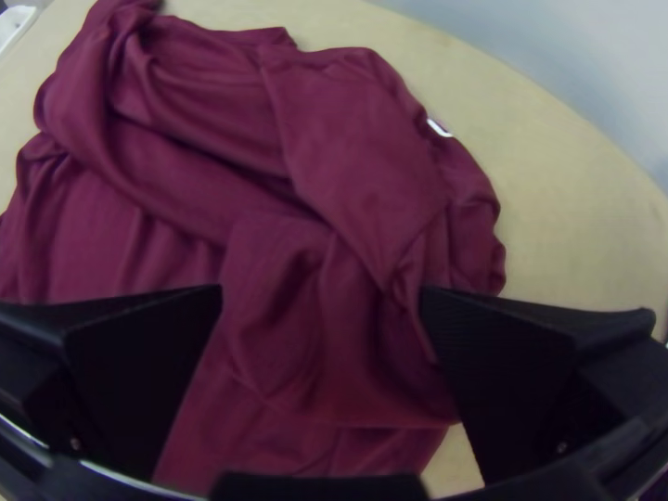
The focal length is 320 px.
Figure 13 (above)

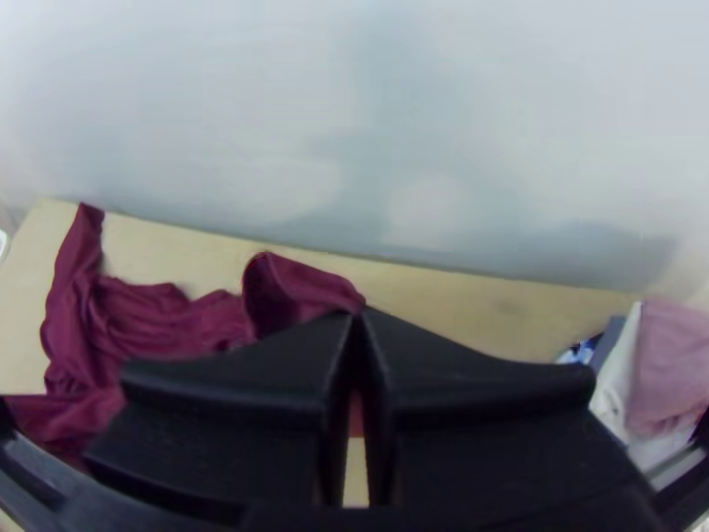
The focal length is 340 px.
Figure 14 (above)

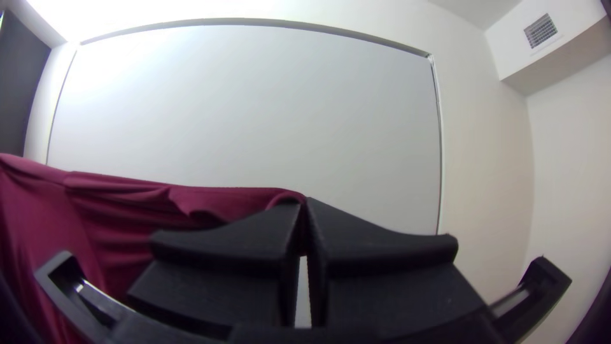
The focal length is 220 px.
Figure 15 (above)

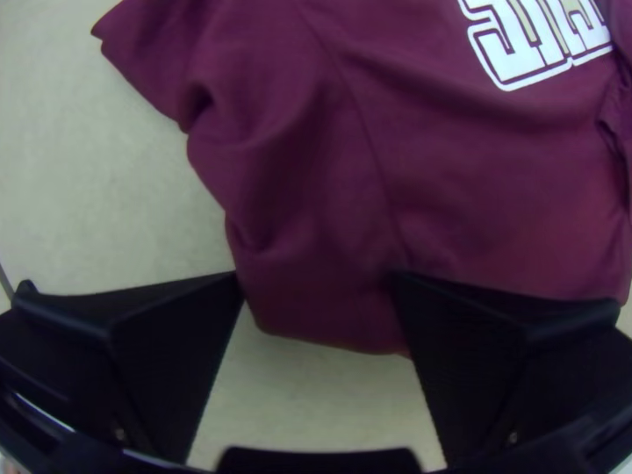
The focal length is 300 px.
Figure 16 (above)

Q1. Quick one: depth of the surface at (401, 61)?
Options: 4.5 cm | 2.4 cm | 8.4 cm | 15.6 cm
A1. 8.4 cm

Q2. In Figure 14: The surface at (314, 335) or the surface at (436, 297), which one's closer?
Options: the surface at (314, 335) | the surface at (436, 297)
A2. the surface at (314, 335)

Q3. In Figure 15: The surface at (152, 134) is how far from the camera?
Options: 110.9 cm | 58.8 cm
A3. 58.8 cm

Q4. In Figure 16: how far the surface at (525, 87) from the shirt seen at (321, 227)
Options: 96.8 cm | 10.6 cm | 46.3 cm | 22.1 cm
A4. 10.6 cm

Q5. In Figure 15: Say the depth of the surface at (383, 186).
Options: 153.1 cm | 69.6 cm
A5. 69.6 cm

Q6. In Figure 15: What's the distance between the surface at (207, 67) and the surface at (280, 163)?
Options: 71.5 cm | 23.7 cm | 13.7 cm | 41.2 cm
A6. 41.2 cm

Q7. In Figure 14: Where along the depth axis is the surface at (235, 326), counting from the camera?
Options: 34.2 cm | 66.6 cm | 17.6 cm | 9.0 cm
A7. 34.2 cm

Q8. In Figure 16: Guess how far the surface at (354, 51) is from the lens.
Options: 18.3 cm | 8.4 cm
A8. 8.4 cm

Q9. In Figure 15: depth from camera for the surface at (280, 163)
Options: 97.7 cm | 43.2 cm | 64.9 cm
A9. 64.9 cm

